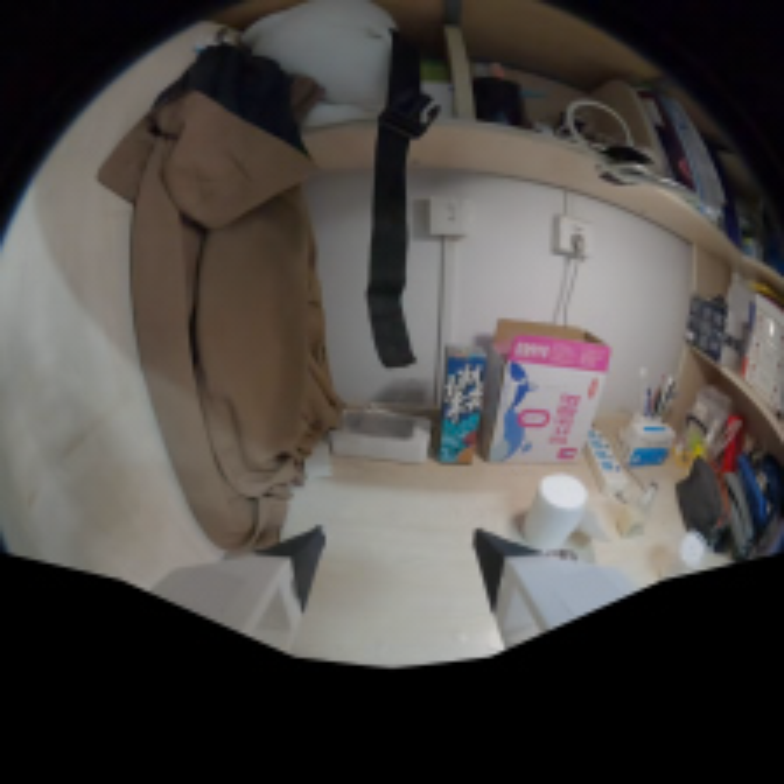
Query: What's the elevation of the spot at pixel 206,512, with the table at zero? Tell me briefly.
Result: It's 12 cm up.
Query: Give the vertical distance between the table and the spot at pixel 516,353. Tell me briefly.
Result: Its height is 25 cm.
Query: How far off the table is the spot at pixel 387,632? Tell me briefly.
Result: Its height is 0 cm.
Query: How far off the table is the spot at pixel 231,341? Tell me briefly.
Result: It's 32 cm up.
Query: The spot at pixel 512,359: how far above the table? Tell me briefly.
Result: It's 23 cm up.
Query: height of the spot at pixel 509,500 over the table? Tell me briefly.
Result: Its height is 0 cm.
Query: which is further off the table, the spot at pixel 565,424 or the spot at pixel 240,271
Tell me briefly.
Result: It's the spot at pixel 240,271.
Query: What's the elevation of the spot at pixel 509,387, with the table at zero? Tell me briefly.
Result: It's 18 cm up.
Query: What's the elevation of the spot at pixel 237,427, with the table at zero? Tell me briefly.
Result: It's 20 cm up.
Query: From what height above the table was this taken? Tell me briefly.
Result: It's 41 cm up.
